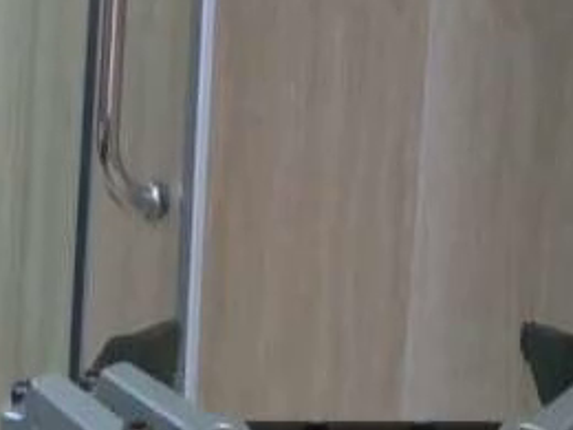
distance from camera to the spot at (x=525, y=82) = 1097 mm
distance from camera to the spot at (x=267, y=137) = 1016 mm
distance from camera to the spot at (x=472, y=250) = 1189 mm
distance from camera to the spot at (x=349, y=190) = 1125 mm
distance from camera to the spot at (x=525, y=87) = 1098 mm
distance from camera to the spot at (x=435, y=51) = 1212 mm
